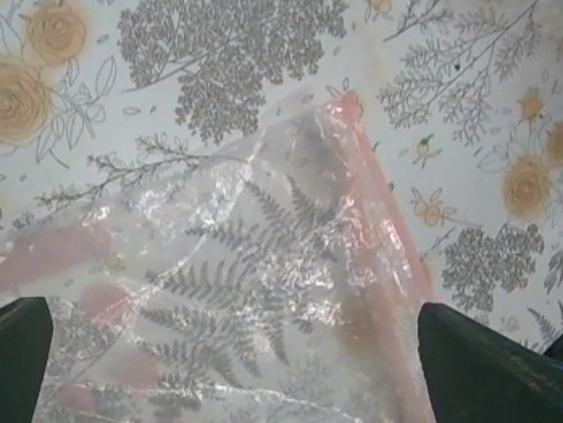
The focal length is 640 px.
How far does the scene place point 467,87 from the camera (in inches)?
16.00

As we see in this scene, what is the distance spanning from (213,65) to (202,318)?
13.6 cm

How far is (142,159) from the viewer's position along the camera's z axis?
32.3 cm

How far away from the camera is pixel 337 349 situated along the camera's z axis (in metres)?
0.381

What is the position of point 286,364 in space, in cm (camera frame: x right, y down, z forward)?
(0.3, 8.9, 36.7)

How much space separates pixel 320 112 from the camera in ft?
1.196

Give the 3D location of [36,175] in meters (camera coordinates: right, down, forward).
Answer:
(-0.120, -0.018, 0.302)

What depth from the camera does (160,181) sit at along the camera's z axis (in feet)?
1.076

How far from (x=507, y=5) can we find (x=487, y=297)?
18.8 centimetres

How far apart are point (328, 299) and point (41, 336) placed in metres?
0.248

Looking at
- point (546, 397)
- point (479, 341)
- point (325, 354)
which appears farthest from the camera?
point (325, 354)

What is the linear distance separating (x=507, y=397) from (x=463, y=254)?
324 millimetres

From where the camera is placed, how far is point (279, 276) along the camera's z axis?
362 millimetres

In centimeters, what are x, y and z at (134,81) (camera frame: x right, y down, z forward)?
(-7.5, -6.6, 31.9)

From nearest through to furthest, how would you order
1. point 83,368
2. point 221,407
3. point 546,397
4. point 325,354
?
point 546,397 < point 83,368 < point 221,407 < point 325,354

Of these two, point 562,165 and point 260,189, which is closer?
point 260,189

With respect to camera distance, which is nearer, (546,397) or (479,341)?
(546,397)

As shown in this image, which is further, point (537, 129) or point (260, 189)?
point (537, 129)

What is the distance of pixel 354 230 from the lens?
0.379 m

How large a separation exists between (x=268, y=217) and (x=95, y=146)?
0.102 m

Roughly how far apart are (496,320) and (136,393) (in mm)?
244

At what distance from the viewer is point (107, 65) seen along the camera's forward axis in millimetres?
313

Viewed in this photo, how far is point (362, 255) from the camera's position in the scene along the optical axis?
1.258 ft
